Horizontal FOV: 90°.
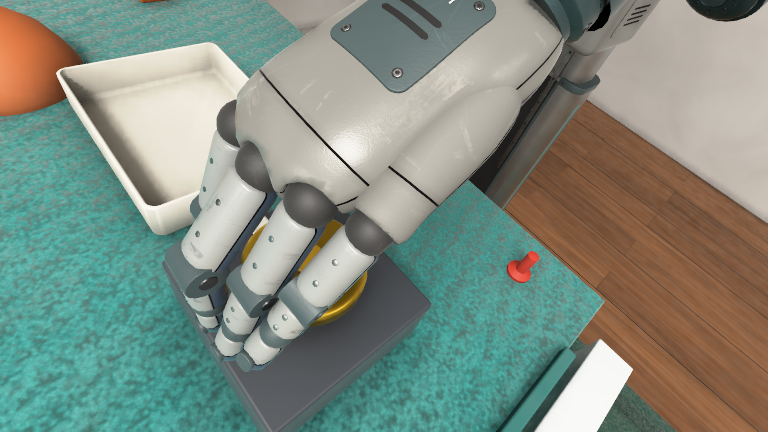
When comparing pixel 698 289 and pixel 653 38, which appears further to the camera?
pixel 653 38

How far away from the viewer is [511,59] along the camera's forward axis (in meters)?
0.111

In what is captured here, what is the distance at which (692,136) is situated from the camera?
6.988 feet

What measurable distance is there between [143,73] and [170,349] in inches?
10.82

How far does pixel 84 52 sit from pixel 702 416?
1806 millimetres

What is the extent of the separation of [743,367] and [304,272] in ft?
6.423

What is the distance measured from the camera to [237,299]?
13.4cm

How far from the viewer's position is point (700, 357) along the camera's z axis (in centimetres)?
141.3

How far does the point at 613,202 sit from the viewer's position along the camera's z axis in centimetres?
186.0

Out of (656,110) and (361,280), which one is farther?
(656,110)

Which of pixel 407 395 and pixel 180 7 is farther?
pixel 180 7

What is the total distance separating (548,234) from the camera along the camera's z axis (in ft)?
5.332

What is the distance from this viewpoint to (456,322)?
30.5 centimetres

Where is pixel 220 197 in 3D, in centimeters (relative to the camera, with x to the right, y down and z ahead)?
(-5.1, -0.6, 12.1)

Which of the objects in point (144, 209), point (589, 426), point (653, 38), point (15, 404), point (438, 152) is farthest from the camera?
point (653, 38)

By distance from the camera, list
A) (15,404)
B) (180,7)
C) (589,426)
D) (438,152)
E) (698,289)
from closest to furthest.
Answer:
(438,152) → (15,404) → (589,426) → (180,7) → (698,289)

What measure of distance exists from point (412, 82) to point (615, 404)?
1.439m

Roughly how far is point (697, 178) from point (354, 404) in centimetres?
263.2

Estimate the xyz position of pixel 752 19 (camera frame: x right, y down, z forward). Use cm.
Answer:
(169.3, -90.3, 177.9)

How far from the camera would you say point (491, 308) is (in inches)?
12.63

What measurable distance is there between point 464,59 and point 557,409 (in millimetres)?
344

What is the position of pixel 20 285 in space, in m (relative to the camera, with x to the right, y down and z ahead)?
(-0.235, 0.045, 0.250)

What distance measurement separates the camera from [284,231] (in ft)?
0.377
